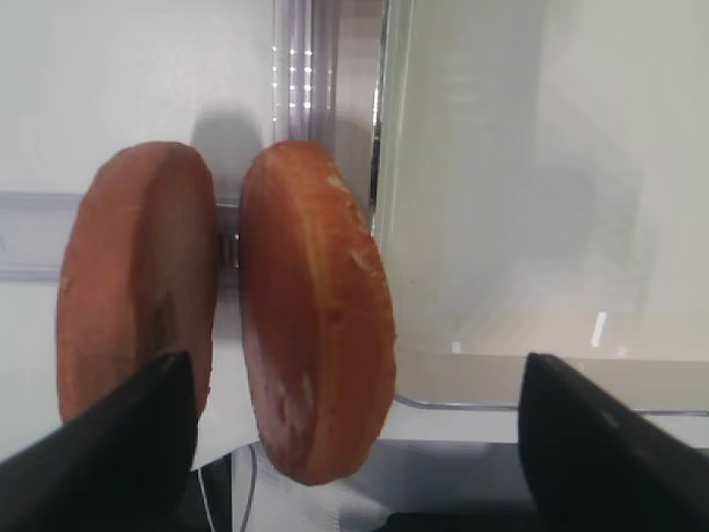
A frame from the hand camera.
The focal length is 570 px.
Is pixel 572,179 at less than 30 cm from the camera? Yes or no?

Yes.

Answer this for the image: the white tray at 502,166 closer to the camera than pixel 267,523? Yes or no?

Yes.

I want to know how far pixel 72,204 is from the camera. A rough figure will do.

21 cm.

